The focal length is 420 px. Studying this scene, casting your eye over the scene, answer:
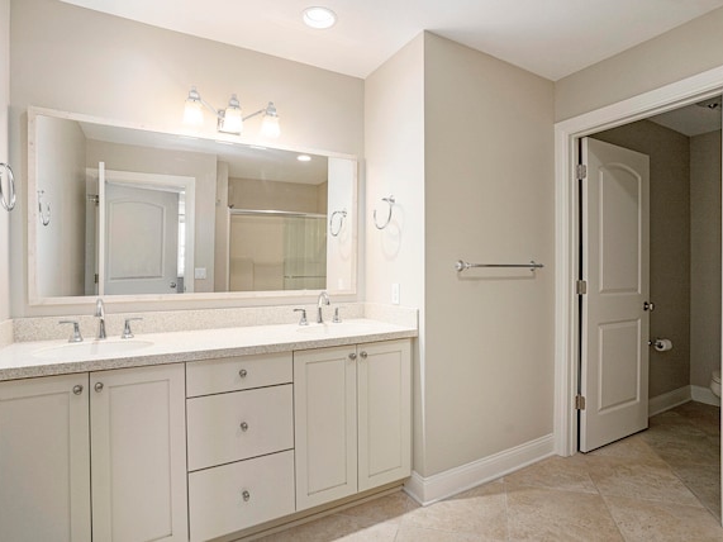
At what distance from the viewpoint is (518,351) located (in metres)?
2.56

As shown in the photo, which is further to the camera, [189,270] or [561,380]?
[561,380]

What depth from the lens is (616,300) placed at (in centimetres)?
284

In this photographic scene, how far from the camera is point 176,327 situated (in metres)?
2.20

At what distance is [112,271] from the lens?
2104 millimetres

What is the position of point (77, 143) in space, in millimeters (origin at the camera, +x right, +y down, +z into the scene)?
(-1353, -609, 2049)

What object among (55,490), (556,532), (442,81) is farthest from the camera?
(442,81)

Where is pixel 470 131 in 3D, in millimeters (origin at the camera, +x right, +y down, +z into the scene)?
(623, -799, 2358)

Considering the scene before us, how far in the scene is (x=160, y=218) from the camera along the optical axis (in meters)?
2.21

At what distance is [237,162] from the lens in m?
2.42

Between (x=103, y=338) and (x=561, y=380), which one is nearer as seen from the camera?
(x=103, y=338)

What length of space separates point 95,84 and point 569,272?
9.41 ft

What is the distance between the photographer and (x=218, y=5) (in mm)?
2013

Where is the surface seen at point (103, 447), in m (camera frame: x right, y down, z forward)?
(-0.94, 0.65, 1.56)

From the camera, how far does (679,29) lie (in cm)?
209

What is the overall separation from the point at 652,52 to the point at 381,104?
151cm

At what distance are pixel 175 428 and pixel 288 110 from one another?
1825 millimetres

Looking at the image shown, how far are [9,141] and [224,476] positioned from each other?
173 centimetres

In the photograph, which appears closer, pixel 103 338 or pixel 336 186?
pixel 103 338

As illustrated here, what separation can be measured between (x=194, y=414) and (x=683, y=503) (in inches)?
96.9

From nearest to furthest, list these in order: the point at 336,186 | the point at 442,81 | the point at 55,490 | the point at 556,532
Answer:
the point at 55,490
the point at 556,532
the point at 442,81
the point at 336,186

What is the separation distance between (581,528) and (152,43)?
319 centimetres

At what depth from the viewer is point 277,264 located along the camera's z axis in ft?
8.28
